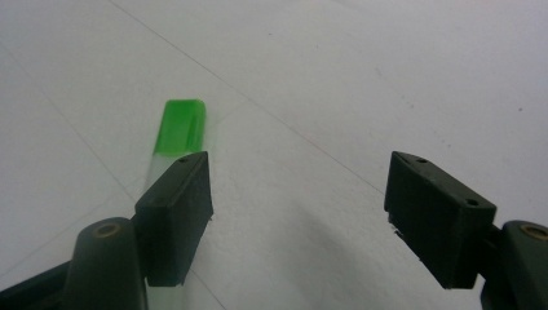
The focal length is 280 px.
The surface at (272,240) closer than the surface at (500,156)?
Answer: Yep.
Estimate depth: the surface at (480,144). Measure in centimetres. Roughly is fine.
Answer: Estimated at 17cm.
What's the camera depth reading for the surface at (400,114)? Measure in centimetres. Roughly is fine.
Answer: I'd estimate 19cm.
